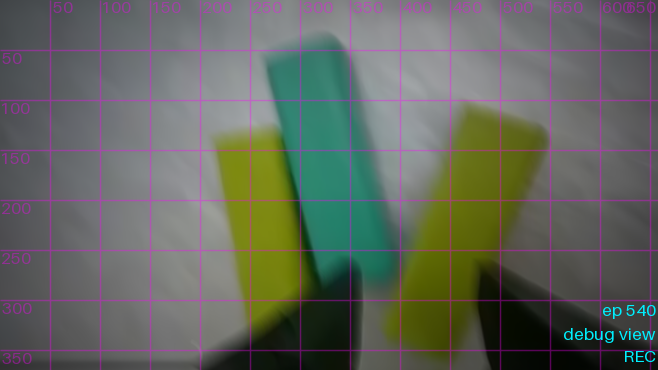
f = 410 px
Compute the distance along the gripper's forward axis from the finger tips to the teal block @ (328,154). around 0.035m
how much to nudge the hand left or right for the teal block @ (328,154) left 0.029m
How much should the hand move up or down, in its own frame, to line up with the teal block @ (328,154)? up 0.027m
